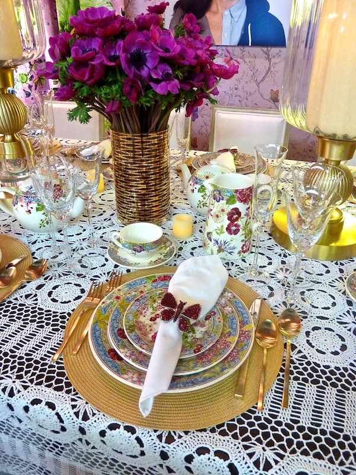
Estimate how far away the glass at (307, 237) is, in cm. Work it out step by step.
Edges: (287, 193), (288, 307)
Actual size ≈ 20.2 cm
Size in the image = √((288 - 287)² + (307 - 193)²) = 114 px
Focal length ≈ 340 px
Distance = focal length · actual size / size in the image = 340 · 20.2 / 114 = 60.2 cm
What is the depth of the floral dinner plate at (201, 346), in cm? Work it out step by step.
Edges: (88, 333), (254, 333)
Actual size ≈ 28.7 cm
Size in the image = 254 - 88 = 166 px
Distance = focal length · actual size / size in the image = 340 · 28.7 / 166 = 58.8 cm
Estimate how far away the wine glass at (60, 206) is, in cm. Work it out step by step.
Edges: (35, 167), (77, 265)
Actual size ≈ 21.9 cm
Size in the image = √((77 - 35)² + (265 - 167)²) = 107 px
Distance = focal length · actual size / size in the image = 340 · 21.9 / 107 = 69.6 cm
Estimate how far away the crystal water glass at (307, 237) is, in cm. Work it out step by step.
Edges: (287, 193), (288, 307)
Actual size ≈ 20.2 cm
Size in the image = √((288 - 287)² + (307 - 193)²) = 114 px
Distance = focal length · actual size / size in the image = 340 · 20.2 / 114 = 60.2 cm
